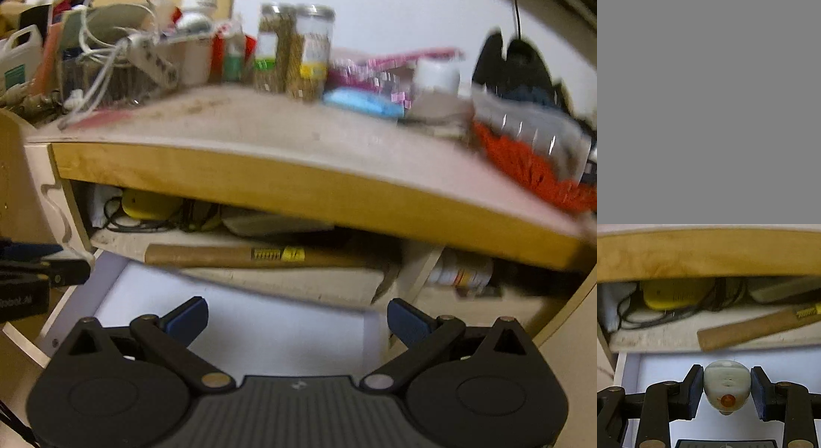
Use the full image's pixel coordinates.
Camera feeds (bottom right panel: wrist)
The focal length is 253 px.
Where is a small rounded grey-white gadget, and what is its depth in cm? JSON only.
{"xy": [726, 389], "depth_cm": 13.6}
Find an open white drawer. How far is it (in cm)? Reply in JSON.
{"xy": [659, 374], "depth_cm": 37.8}
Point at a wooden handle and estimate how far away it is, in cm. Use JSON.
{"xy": [781, 323], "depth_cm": 32.6}
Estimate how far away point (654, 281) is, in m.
0.31
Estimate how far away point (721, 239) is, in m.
0.21
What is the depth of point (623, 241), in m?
0.20
